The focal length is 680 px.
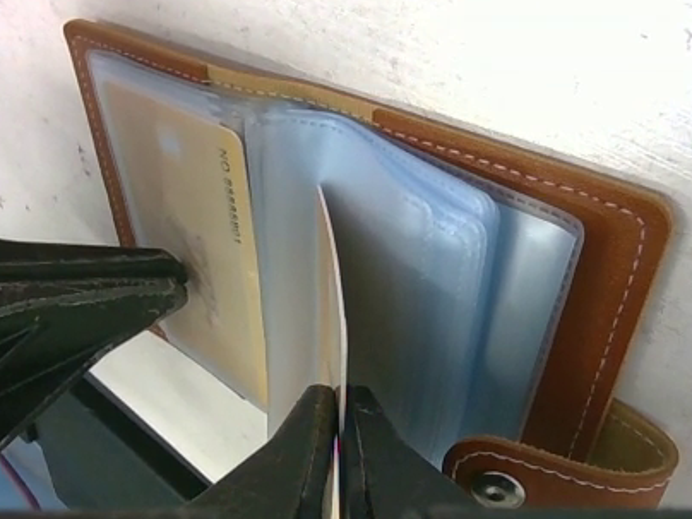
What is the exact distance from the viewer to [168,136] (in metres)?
0.167

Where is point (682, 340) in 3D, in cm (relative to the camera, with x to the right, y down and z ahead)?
(5.6, 1.3, 11.0)

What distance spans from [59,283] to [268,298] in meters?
0.051

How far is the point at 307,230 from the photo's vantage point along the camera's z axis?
153 mm

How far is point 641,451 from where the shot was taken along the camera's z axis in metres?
0.120

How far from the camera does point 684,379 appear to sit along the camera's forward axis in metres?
0.113

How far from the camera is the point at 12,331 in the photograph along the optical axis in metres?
0.166

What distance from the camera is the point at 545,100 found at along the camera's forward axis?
0.111 metres

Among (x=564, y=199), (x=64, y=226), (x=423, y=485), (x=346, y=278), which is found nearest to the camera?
(x=423, y=485)

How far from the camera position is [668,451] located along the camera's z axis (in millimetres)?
116

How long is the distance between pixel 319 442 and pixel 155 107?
0.319 feet

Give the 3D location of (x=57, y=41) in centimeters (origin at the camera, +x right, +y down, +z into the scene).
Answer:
(-8.4, -6.3, 20.2)

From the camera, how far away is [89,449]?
350 mm

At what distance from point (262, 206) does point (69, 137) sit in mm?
102

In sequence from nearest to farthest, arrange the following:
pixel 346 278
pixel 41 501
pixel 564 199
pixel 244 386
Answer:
1. pixel 564 199
2. pixel 346 278
3. pixel 244 386
4. pixel 41 501

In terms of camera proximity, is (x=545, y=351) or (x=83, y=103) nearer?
(x=545, y=351)

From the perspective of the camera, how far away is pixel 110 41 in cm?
17.6

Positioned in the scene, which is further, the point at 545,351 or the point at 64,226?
the point at 64,226

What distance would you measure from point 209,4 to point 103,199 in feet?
0.308

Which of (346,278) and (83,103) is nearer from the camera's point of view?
(346,278)

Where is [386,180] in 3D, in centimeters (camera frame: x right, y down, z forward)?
(0.8, -1.5, 13.1)

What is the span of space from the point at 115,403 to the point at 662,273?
0.922ft

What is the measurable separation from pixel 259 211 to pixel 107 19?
0.072 m
